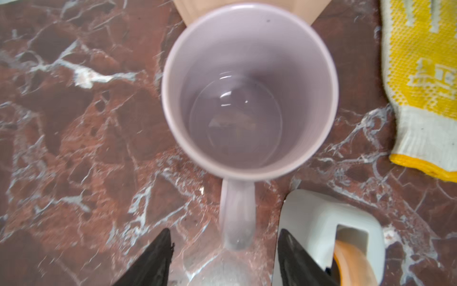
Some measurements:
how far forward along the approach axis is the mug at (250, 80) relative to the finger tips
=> 11.9 centimeters.
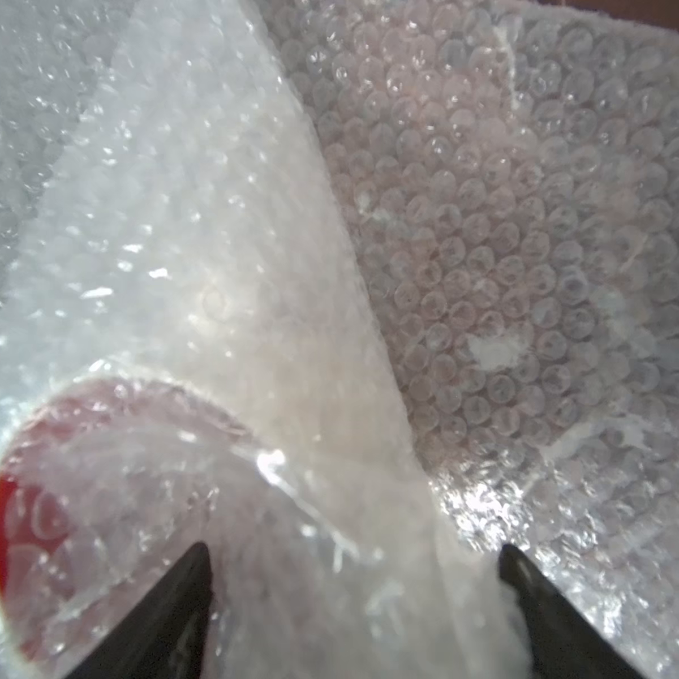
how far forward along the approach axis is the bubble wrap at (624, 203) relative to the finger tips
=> 6.8 centimeters.
